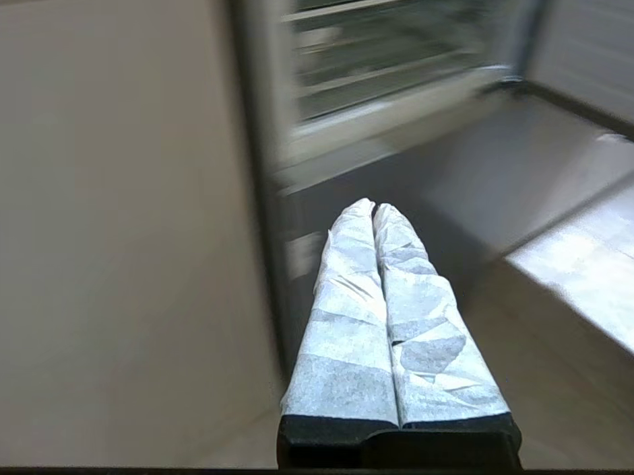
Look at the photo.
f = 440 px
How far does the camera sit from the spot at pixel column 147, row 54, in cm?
around 57.6 centimetres

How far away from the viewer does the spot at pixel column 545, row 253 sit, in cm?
around 156.1 centimetres

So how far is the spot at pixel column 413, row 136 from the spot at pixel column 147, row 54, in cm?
around 44.8 centimetres

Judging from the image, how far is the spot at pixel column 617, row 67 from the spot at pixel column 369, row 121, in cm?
around 41.7 centimetres

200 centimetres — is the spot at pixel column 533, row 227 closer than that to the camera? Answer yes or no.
yes

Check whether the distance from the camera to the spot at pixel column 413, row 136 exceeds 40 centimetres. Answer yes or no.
yes

